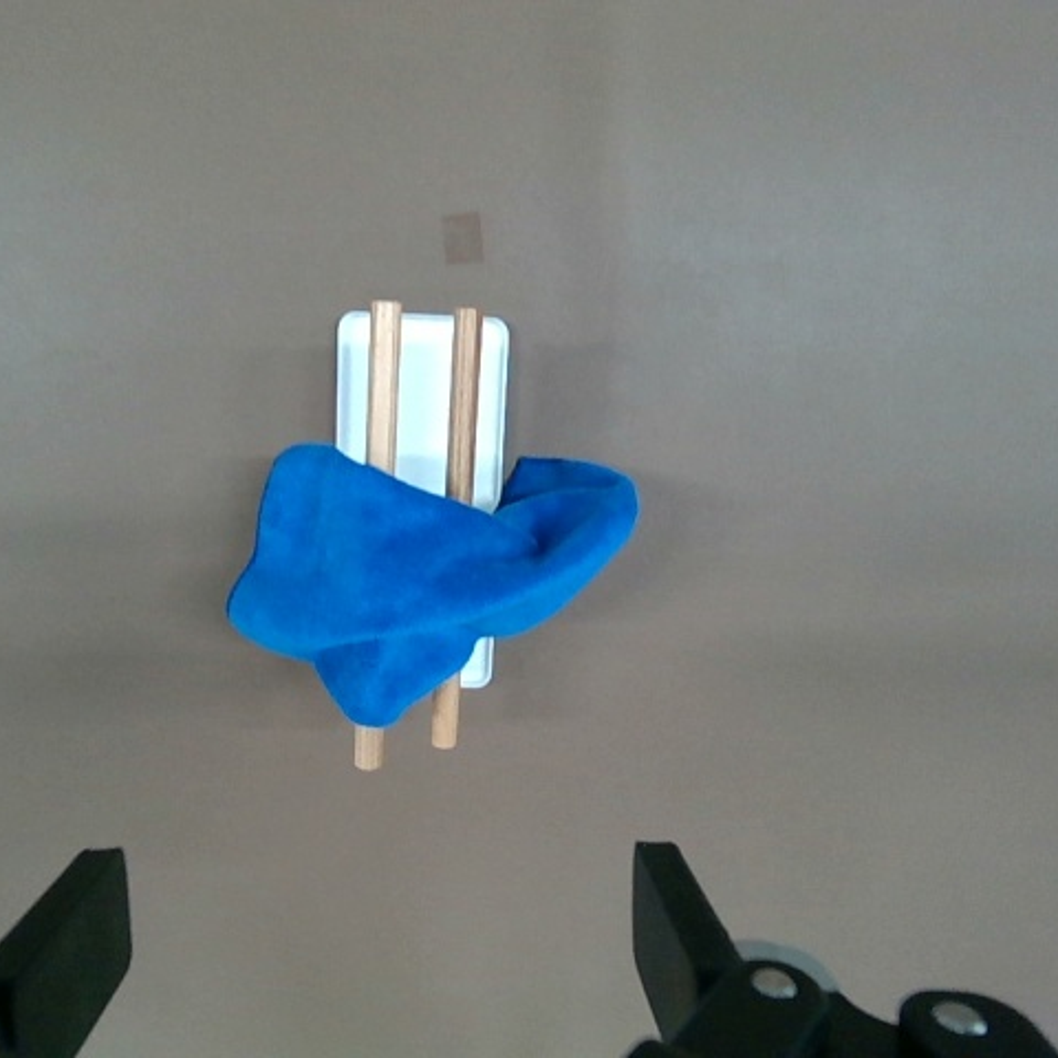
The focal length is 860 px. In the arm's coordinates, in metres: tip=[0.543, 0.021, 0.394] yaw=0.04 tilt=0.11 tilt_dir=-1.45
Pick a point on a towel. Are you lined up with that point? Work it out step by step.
Towel: at (375, 583)
Spot straight below the gripper: (412, 570)
Gap right in the image ≈ -0.017 m
Gap up in the image ≈ -0.005 m
Image right, in the arm's axes = (cos(yaw), sin(yaw)) = (cos(0.04), sin(0.04)) = (0.999, 0.040)
Image up, in the arm's axes = (-sin(yaw), cos(yaw)) = (-0.040, 0.999)
Move = gap right * image right + gap up * image up = -0.017 * (0.999, 0.040) + (-0.005) * (-0.040, 0.999) = (-0.017, -0.006) m
Target = tip + move = (0.543, 0.021) + (-0.017, -0.006) = (0.526, 0.015) m
Length of the move = sqrt((-0.017)^2 + (-0.006)^2) = 0.018 m
Lined up (within 0.02 m)? 0.018 < 0.02, so yes
